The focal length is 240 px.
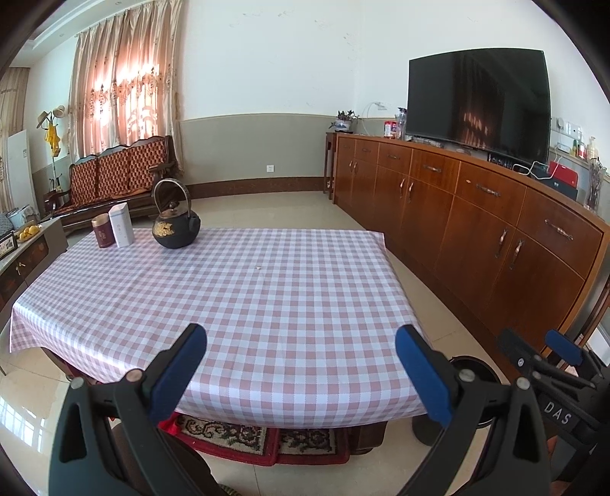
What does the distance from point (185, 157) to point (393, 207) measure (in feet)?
7.713

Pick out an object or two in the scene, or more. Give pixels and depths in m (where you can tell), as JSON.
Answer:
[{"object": "dark red canister", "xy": [102, 231], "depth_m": 0.573}, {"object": "white box", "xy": [121, 225], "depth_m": 0.579}, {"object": "black cast-iron teapot", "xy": [176, 226], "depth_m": 0.562}, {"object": "padded wooden bench", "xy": [118, 176], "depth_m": 2.017}, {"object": "curtains", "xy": [122, 76]}]

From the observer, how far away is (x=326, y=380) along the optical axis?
0.285 metres

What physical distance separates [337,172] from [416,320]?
216.3cm

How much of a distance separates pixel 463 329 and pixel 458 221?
534mm

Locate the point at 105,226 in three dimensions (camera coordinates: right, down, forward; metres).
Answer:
(-0.645, -0.114, 0.576)

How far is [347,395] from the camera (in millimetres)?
267

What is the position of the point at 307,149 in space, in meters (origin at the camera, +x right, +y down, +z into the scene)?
(0.122, -1.350, 2.620)

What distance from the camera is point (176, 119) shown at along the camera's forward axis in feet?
6.819

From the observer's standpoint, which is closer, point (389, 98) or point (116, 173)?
point (389, 98)

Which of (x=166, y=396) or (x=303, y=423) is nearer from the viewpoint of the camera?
(x=166, y=396)

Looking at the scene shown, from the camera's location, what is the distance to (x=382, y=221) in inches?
63.52

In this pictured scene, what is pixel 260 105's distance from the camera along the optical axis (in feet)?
7.382

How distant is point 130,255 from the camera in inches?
22.24

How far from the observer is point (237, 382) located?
27.8 centimetres

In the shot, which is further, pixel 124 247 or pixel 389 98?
pixel 389 98

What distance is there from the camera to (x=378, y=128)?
1.931 metres

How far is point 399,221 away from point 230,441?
1.471 metres
